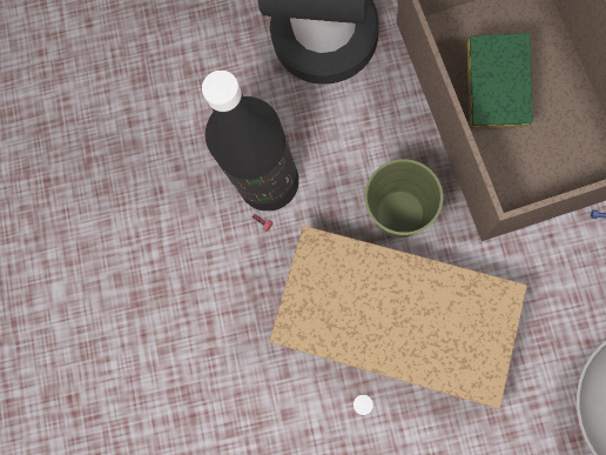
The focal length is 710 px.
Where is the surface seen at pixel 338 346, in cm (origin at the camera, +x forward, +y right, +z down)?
(76.6, 3.8, 12.6)

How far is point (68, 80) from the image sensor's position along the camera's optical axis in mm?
928

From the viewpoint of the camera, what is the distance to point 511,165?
85.2cm

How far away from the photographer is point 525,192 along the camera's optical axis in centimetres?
84.4

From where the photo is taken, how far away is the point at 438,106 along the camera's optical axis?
2.706 ft

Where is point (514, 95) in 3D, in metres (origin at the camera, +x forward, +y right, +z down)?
(0.815, 0.244, -0.152)

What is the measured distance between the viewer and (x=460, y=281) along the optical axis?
30.22 inches

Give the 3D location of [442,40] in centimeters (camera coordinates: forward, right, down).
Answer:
(89.0, 17.6, -23.6)

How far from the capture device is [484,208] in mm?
772

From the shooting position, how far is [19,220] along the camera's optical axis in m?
0.895

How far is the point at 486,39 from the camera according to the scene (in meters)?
0.817

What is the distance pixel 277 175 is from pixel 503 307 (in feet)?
0.908

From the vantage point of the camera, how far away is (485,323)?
2.483 feet
